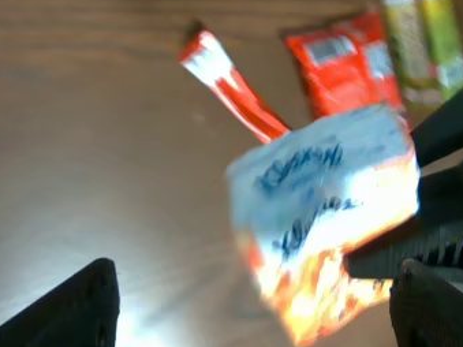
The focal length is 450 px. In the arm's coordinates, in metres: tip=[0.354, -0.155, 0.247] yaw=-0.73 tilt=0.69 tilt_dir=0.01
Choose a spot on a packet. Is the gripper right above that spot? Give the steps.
Packet: pixel (323, 183)
Going straight down, the gripper lands at: (61, 170)
Error right in the image ≈ 0.020 m
Error up in the image ≈ 0.020 m, ignoring height (the point only appears below the landing spot because of the viewpoint)
Image right, in the arm's axes = (cos(yaw), sin(yaw)) = (cos(-0.73), sin(-0.73)) = (0.745, -0.667)
Image up, in the arm's axes = (-sin(yaw), cos(yaw)) = (0.667, 0.745)
Move = error right * image right + error up * image up = 0.020 * (0.745, -0.667) + 0.020 * (0.667, 0.745) = (0.028, 0.002) m
Target = tip + move = (0.354, -0.155) + (0.028, 0.002) = (0.382, -0.153) m
Distance to move = sqrt(0.028^2 + 0.002^2) = 0.028 m
Lined up (within 0.02 m)? 0.028 >= 0.02, so no
